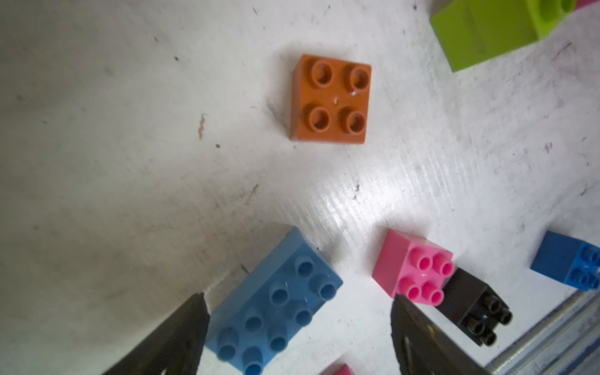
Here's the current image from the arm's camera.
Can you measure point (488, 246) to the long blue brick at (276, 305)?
15.9 cm
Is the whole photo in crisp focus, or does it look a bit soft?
A bit soft and blurry
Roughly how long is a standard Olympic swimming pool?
A standard Olympic swimming pool is 50 metres long.
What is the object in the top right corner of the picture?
A green toy brick
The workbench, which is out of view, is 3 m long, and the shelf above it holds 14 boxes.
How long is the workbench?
3 m
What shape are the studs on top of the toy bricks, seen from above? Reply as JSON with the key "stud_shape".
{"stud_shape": "round"}
